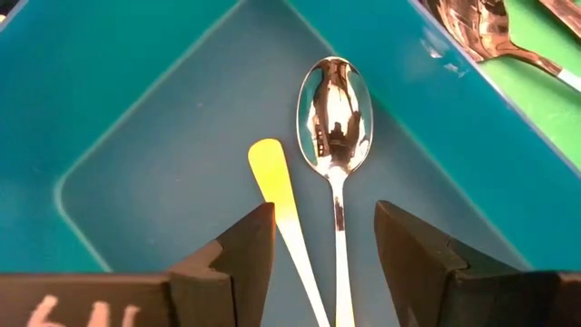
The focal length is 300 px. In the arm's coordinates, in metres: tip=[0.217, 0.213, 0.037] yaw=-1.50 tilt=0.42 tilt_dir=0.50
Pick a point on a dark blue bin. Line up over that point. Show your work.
Dark blue bin: pixel (136, 118)
Spot straight below the gripper: (328, 203)
Error right in the image ≈ -0.103 m
Error up in the image ≈ 0.044 m
Image right, in the arm's axes = (cos(yaw), sin(yaw)) = (cos(-1.50), sin(-1.50)) = (0.071, -0.997)
Image up, in the arm's axes = (-sin(yaw), cos(yaw)) = (0.997, 0.071)
Move = error right × image right + error up × image up = -0.103 × (0.071, -0.997) + 0.044 × (0.997, 0.071) = (0.037, 0.106) m
Goal = tip + move = (0.217, 0.213) + (0.037, 0.106) = (0.254, 0.319) m
Length of the move = √(0.037² + 0.106²) = 0.112 m
Already lined up (within 0.02 m)? 0.112 ≥ 0.02, so no
